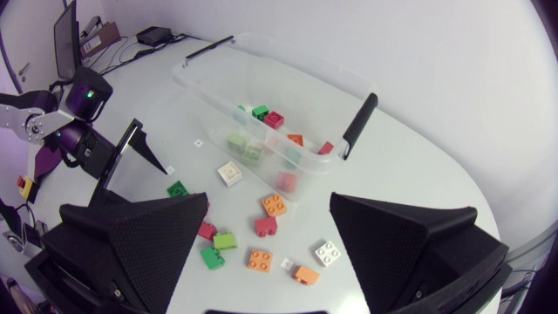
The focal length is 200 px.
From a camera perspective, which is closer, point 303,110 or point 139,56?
point 303,110

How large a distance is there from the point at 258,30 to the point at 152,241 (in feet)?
2.197

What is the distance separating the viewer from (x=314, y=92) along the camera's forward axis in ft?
1.109

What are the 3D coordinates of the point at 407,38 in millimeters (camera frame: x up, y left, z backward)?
(253, -319, -330)

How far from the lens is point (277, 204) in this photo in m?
0.308

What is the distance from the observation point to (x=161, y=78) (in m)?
0.568

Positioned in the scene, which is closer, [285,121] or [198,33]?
[285,121]

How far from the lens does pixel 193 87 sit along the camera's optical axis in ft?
0.797

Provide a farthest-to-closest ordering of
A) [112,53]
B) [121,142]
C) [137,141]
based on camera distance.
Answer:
[112,53]
[137,141]
[121,142]

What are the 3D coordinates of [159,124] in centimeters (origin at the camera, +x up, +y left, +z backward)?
(5.7, 27.8, -43.9)

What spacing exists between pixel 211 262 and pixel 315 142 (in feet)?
0.984

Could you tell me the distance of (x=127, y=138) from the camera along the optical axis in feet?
0.812

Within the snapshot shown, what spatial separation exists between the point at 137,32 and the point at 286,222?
1672mm

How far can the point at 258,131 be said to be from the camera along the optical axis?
202mm

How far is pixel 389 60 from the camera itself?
0.400 m

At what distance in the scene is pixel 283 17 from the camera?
0.495 meters

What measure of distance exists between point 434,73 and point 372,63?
0.171m

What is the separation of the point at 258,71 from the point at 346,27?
0.864 ft

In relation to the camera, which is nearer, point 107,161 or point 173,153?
point 107,161

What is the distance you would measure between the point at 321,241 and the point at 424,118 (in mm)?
434

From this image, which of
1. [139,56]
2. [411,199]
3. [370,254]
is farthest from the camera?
[139,56]

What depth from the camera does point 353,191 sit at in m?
0.347

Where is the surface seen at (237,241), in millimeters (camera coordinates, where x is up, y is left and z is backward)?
(-151, 54, -290)
